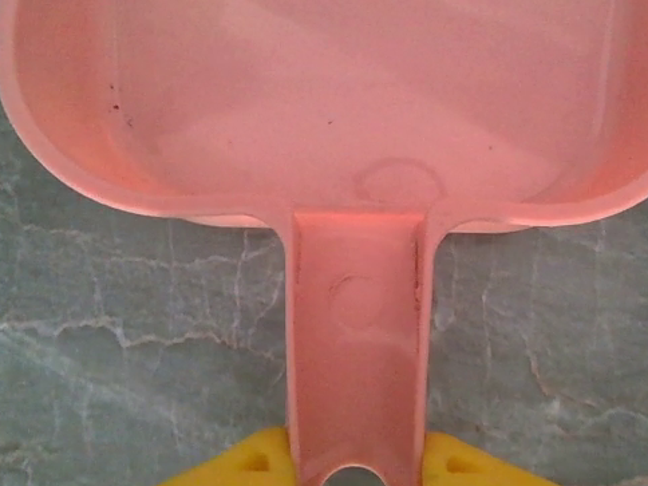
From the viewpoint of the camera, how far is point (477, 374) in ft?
0.404

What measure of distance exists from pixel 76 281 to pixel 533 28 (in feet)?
0.419

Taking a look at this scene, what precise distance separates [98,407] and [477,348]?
0.303 ft

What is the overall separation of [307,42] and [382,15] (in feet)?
0.065

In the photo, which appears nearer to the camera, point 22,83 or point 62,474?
point 22,83

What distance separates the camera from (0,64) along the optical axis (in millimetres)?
104

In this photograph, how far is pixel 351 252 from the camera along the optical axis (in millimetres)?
94

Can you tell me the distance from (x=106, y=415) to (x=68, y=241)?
0.140 ft

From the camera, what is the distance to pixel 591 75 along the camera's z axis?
0.126 m

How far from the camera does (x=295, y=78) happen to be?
13.2 cm

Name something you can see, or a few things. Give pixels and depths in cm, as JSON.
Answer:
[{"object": "dustpan", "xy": [360, 86], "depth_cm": 13.1}]

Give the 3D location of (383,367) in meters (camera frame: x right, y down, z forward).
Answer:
(0.010, 0.022, 0.089)

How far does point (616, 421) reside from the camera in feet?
0.396

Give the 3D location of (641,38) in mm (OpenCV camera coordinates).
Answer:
(73, -47, 117)

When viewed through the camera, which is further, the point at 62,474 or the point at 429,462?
the point at 62,474

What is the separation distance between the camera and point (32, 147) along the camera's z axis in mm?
102

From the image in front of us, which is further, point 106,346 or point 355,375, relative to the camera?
point 106,346

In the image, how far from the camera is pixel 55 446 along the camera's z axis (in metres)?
0.128
